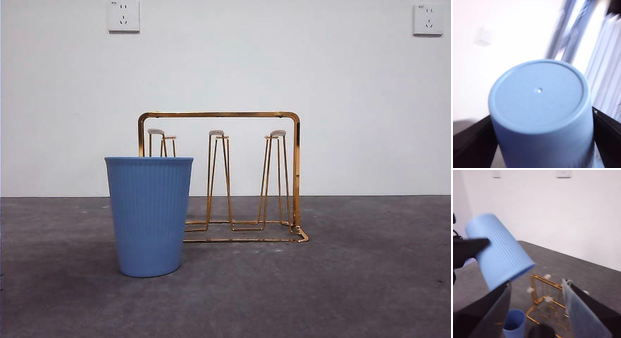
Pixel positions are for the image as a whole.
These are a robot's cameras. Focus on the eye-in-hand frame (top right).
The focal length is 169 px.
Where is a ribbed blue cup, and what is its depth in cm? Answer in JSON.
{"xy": [539, 112], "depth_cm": 8.3}
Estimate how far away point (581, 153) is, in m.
0.091
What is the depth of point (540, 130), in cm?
7.7
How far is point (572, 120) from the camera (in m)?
0.080
